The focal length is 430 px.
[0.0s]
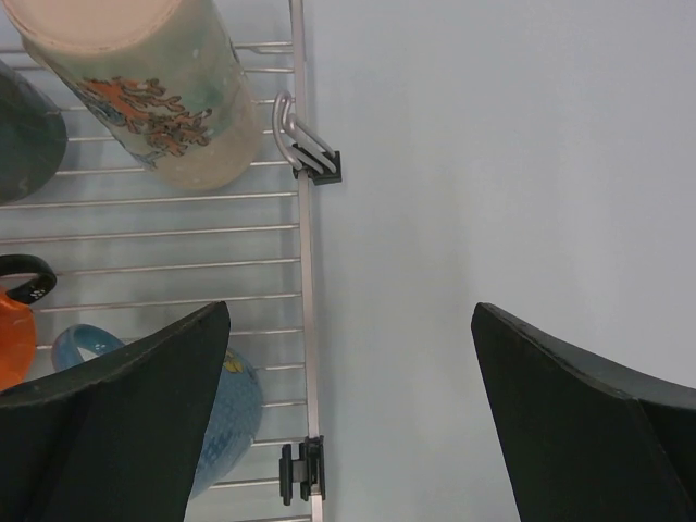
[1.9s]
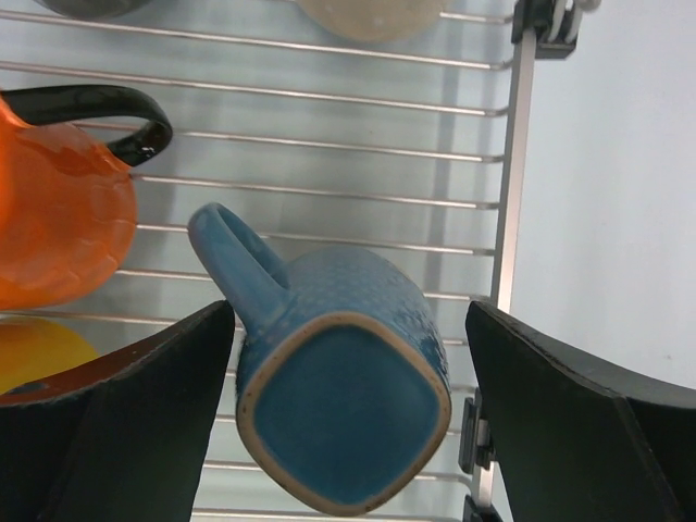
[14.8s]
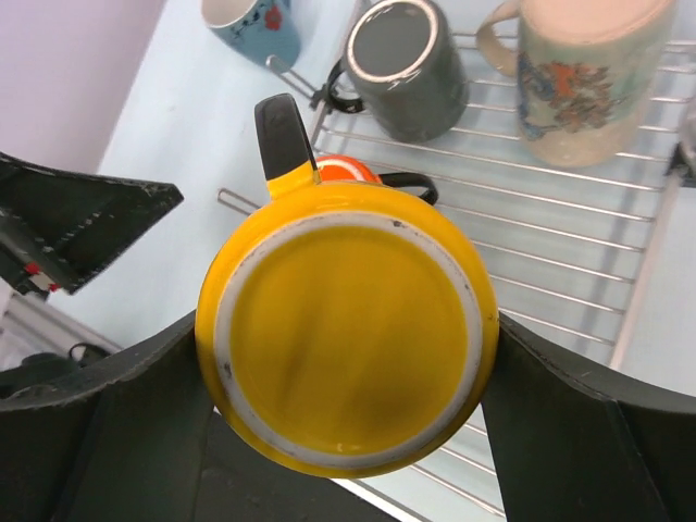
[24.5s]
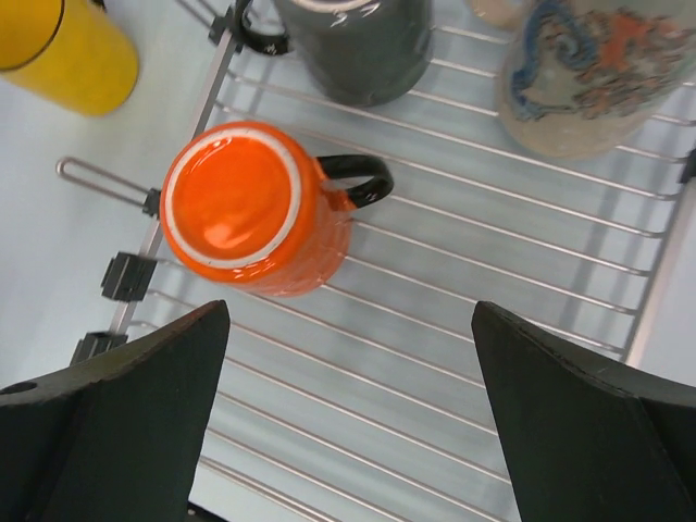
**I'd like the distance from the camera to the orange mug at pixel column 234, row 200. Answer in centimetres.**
20.7

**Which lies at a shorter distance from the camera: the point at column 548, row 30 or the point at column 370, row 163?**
point at column 548, row 30

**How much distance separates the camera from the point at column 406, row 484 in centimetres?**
29.9

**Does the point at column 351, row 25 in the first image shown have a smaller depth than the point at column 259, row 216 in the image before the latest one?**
No.

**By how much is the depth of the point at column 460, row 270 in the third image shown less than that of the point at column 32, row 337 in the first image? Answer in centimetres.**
16.0

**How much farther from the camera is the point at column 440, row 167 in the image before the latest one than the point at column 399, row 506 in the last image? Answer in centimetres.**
11.9

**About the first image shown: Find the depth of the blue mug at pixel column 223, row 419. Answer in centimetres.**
20.6

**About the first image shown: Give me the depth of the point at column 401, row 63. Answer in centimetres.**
36.3

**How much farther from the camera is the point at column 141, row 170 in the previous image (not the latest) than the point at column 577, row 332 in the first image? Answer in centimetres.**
25.5

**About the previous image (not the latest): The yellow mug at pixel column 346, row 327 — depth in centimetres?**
11.2

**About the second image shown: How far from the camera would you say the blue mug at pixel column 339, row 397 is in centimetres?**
10.6

